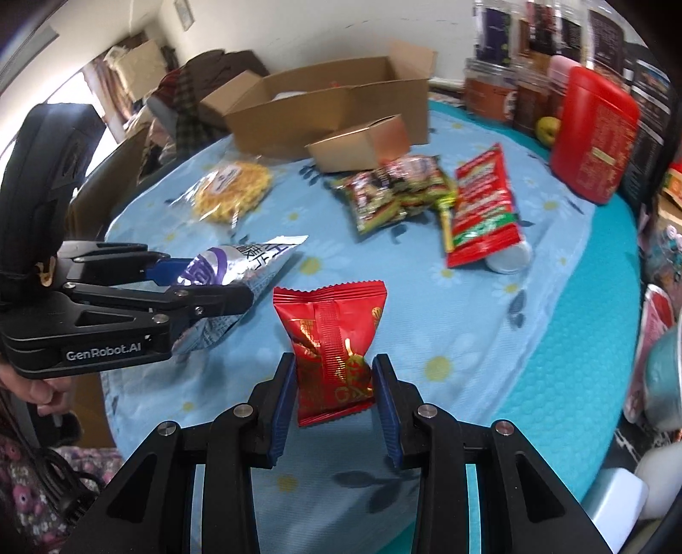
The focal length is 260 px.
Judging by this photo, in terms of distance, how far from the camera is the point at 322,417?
11.4 cm

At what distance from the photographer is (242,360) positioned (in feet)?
0.514

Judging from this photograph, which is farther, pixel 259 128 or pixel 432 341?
pixel 259 128

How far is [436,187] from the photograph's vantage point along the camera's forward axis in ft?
0.547

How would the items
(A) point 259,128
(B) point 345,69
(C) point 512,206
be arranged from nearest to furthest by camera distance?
(C) point 512,206 < (A) point 259,128 < (B) point 345,69

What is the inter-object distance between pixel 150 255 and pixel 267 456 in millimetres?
146

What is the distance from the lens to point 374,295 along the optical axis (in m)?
0.117

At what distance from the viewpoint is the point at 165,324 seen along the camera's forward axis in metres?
0.085

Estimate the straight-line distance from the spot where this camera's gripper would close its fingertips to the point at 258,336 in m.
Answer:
0.063

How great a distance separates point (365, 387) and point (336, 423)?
0.031 meters

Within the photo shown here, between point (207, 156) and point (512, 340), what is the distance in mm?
443

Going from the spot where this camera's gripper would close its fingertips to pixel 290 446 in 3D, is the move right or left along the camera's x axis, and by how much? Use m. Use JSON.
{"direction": "left", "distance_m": 0.025}

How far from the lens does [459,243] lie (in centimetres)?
16.4

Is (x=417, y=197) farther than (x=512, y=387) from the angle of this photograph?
Yes

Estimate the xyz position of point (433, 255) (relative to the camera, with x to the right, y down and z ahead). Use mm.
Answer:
(69, -25, 177)

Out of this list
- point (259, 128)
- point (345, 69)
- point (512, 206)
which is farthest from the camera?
point (345, 69)

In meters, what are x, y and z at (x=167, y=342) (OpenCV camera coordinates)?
(-0.066, 0.020, 0.086)

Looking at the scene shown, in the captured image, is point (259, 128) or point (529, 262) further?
point (259, 128)

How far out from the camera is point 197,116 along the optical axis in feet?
2.054

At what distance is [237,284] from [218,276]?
1.3 cm

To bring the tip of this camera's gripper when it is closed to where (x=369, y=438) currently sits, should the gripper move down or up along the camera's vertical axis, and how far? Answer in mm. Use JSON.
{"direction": "down", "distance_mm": 38}

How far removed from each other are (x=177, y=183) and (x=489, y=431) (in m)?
0.431

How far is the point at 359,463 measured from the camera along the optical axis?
0.109m

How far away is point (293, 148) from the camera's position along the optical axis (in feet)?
0.902

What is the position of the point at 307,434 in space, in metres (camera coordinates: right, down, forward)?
(-0.015, 0.076, 0.123)

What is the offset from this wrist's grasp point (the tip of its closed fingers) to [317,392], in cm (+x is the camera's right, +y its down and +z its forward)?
(-0.9, 0.8, -2.0)

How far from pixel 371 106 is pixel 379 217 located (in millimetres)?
152
